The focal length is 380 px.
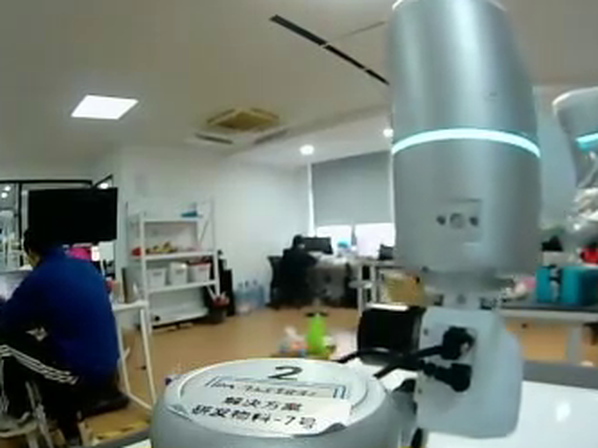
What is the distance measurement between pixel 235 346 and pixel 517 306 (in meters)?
2.96

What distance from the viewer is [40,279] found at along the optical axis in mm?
1327

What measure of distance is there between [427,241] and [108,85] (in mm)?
3680

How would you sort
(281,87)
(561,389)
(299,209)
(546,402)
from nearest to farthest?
(546,402) < (561,389) < (281,87) < (299,209)

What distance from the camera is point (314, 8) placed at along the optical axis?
7.731 feet

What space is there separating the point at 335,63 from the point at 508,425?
11.315 feet

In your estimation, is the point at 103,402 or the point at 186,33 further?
the point at 186,33

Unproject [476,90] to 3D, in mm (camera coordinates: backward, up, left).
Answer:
(-190, 78, -99)

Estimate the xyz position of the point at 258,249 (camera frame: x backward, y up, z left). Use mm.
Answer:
(-5916, -390, 629)

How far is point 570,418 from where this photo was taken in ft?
1.32

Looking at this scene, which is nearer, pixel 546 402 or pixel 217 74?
pixel 546 402

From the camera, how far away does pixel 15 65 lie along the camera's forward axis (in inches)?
90.10

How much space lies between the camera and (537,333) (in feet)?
10.47

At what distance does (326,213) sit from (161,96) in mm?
3321

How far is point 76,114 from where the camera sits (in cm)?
343.7

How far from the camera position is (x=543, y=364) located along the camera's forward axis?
638 mm

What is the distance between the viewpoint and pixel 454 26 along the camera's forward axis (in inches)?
7.65
